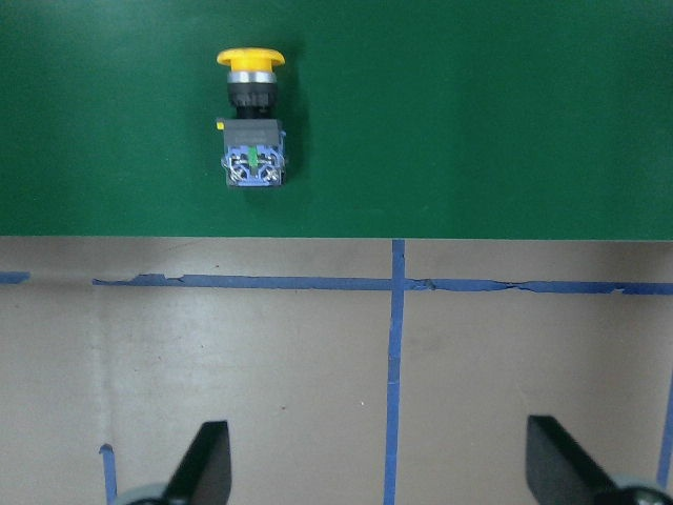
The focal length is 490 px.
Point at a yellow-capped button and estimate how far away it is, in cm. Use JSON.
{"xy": [244, 58], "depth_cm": 28.1}
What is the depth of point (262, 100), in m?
0.284
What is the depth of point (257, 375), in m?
0.413
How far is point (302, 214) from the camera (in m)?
0.314
